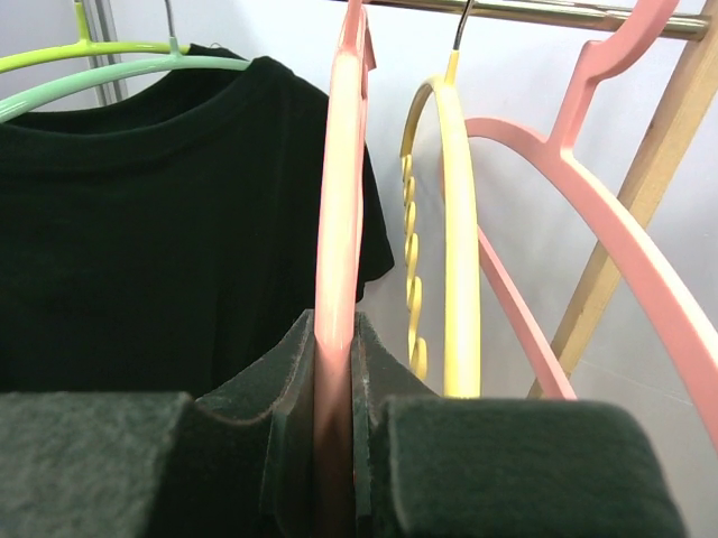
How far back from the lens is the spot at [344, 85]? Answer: 15 cm
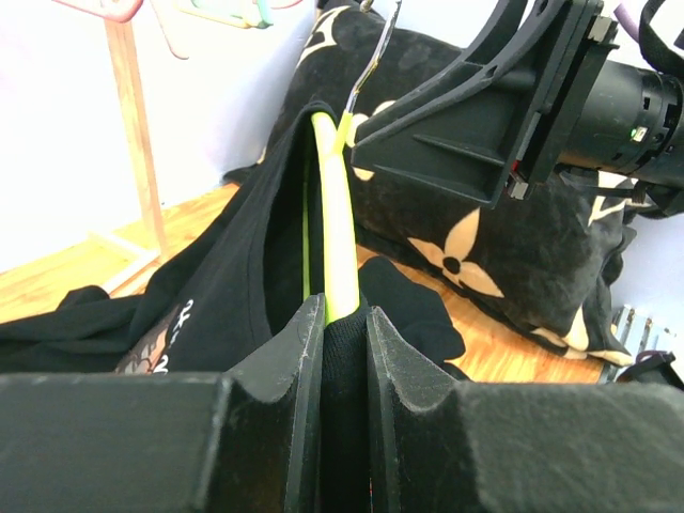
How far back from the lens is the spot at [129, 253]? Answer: 60 cm
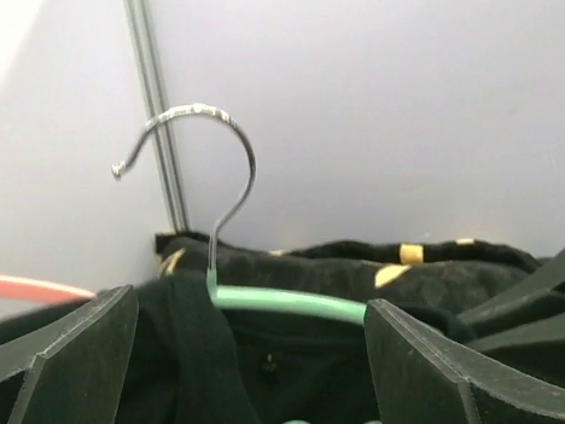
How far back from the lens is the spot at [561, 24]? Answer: 59 cm
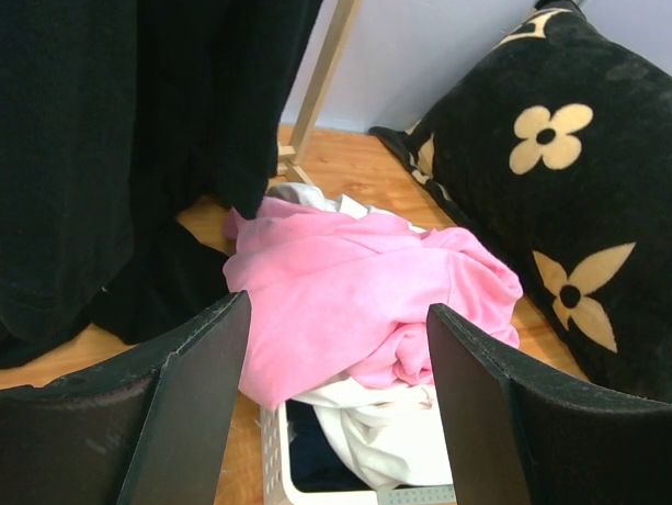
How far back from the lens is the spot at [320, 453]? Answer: 34 cm
